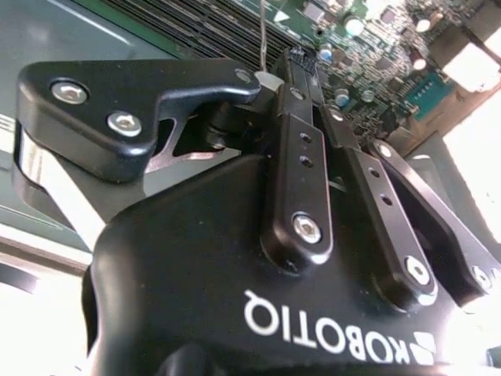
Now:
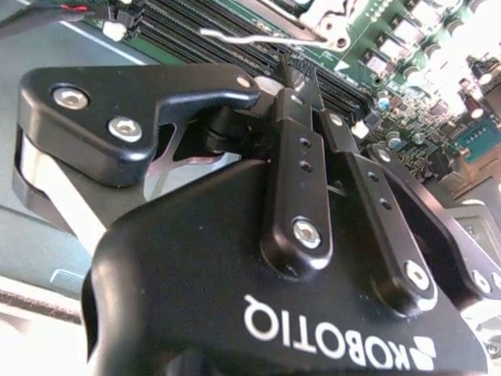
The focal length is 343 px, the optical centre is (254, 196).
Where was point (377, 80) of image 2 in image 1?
[319, 32]
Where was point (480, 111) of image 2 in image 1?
[423, 62]
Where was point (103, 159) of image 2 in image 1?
moved
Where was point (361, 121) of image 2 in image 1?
hidden
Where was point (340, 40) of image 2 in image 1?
out of view
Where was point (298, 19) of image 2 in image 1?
out of view
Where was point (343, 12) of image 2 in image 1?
out of view
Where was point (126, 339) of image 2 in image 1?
on the gripper
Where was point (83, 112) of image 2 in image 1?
on the gripper
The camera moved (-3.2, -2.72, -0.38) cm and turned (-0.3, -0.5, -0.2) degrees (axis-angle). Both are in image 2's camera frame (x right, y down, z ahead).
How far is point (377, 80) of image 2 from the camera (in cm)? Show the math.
Match in image 1: (319, 32)
Lens distortion: small
With the camera's turn undone = (319, 32) rotated by (0.3, 0.5, 0.2) degrees = (323, 30)
Disparity in x = 323 - 377 = -54 px
Pixels from centre = 323 - 254 = 69 px
Depth = (focal length * move right - pixels from centre * move ahead) / disparity = (343 * (-3.2) - 69 * (-0.38)) / (-54) = (-1097.6 - (-26.22)) / (-54) = -1071.38 / (-54) = 19.8 cm
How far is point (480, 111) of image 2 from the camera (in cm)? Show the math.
Match in image 1: (423, 62)
Lens distortion: small
With the camera's turn undone = (423, 62) rotated by (0.3, 0.5, 0.2) degrees = (428, 60)
Disparity in x = 428 - 480 = -52 px
Pixels from centre = 428 - 254 = 174 px
Depth = (focal length * move right - pixels from centre * move ahead) / disparity = (343 * (-3.2) - 174 * (-0.38)) / (-52) = (-1097.6 - (-66.12)) / (-52) = -1031.48 / (-52) = 19.8 cm
